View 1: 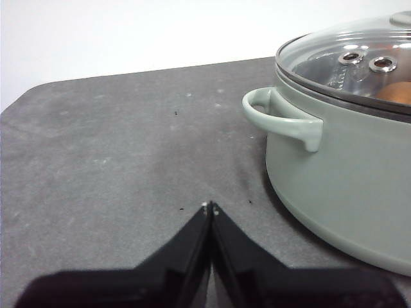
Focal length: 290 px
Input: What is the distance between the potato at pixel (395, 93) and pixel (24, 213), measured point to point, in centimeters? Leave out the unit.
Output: 39.8
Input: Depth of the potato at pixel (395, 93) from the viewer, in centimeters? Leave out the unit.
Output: 27.0
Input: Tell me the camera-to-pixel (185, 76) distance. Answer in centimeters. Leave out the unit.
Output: 68.1
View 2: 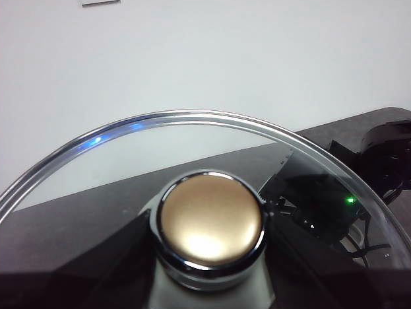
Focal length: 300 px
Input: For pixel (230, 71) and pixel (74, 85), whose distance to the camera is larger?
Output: pixel (230, 71)
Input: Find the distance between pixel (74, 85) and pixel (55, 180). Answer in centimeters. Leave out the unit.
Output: 27.1
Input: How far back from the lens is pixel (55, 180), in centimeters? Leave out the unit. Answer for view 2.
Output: 82.8
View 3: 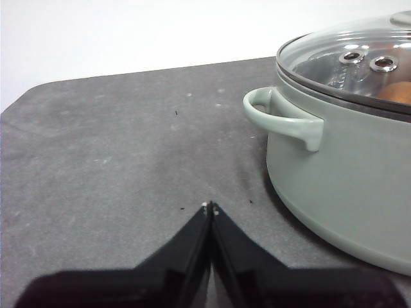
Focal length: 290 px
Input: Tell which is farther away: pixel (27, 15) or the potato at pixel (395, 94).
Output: pixel (27, 15)
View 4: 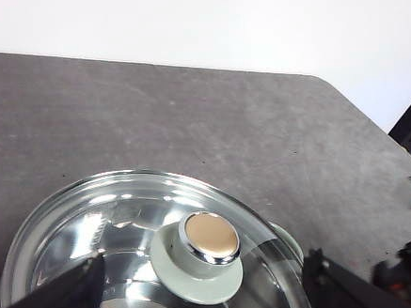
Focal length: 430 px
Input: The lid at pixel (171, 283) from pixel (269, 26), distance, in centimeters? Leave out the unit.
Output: 80.5
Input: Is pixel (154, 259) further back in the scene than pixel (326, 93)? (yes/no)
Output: No.
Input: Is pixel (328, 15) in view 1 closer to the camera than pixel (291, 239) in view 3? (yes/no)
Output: No.
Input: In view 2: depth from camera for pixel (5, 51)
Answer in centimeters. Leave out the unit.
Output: 66.1
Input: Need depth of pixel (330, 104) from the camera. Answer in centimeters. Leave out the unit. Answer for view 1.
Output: 18.7
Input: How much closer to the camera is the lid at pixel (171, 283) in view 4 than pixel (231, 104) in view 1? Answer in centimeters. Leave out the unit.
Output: 25.5
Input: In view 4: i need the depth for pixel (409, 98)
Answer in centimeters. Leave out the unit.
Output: 152.6
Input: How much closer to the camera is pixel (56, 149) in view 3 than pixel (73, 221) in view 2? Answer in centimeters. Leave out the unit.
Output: 30.7
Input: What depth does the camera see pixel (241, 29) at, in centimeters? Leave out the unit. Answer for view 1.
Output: 72.4
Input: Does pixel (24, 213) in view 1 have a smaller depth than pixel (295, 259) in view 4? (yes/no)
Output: Yes.
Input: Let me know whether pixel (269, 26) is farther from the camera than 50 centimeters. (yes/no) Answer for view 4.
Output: Yes.
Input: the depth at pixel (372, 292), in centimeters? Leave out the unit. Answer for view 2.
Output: 5.3
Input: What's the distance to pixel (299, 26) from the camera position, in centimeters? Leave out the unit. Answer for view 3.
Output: 74.1
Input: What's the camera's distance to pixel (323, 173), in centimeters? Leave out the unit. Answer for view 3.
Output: 21.0
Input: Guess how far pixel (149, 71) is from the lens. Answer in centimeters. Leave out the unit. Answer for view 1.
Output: 73.9
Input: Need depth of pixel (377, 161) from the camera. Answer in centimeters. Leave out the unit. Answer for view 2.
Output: 35.6
